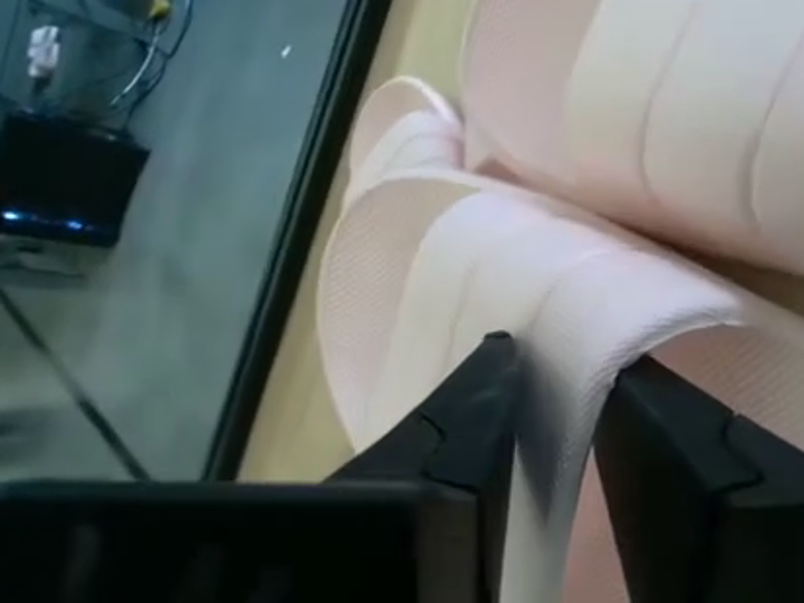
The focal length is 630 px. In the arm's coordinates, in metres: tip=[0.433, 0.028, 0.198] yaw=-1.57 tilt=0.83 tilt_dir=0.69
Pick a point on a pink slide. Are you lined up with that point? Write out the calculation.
Pink slide: at (504, 321)
Where the gripper would land if it went straight down: (548, 370)
Gap right in the picture ~ -0.008 m
Gap up in the picture ~ 0.009 m
Picture right, in the arm's axes = (cos(yaw), sin(yaw)) = (cos(-1.57), sin(-1.57)) = (0.001, -1.000)
Picture up, in the arm's axes = (-sin(yaw), cos(yaw)) = (1.000, 0.001)
Move = gap right * picture right + gap up * picture up = -0.008 * (0.001, -1.000) + 0.009 * (1.000, 0.001) = (0.009, 0.008) m
Goal = tip + move = (0.433, 0.028) + (0.009, 0.008) = (0.442, 0.036) m
Distance to move = sqrt(0.009**2 + 0.008**2) = 0.012 m
Lined up (within 0.02 m)? 0.012 < 0.02, so yes
